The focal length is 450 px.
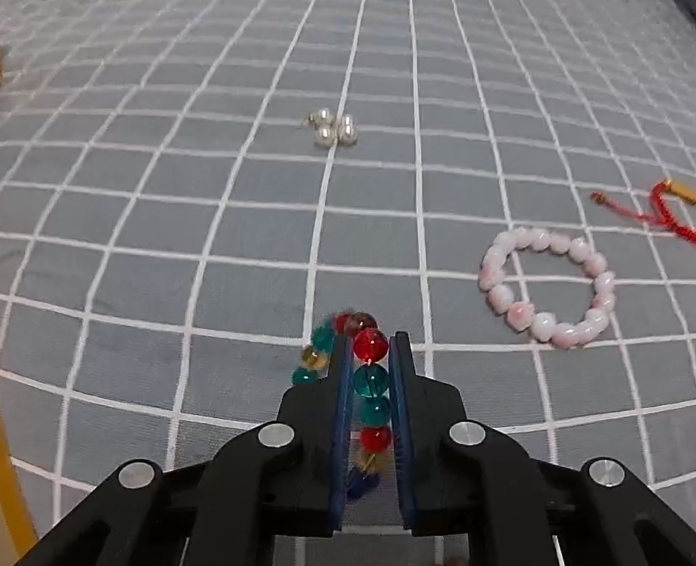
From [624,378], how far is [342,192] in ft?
0.555

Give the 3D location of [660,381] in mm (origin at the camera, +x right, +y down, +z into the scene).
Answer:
(151, 52, 178)

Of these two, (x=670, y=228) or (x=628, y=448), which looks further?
(x=670, y=228)

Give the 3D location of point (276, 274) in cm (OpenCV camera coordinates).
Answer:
(-3.2, -0.3, 19.7)

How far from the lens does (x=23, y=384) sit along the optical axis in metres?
0.157

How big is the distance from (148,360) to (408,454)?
0.133 m

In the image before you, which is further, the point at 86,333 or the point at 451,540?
the point at 86,333

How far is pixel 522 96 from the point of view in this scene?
0.309 m

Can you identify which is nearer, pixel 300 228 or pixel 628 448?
pixel 628 448

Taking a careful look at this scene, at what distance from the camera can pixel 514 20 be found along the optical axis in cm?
41.2

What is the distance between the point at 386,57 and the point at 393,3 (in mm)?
130

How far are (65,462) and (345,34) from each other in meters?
0.364

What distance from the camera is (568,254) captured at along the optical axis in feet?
0.715

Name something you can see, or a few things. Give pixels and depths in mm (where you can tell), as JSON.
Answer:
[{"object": "pink bead bracelet", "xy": [547, 287]}, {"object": "multicoloured glass bead bracelet", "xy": [370, 381]}, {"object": "grey checked bed sheet", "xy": [225, 56], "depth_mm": 305}]

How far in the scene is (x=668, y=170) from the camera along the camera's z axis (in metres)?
0.276

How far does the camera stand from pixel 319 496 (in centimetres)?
6.6

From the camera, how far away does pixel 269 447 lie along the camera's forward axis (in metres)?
0.073

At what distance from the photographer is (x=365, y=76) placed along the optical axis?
0.302 meters
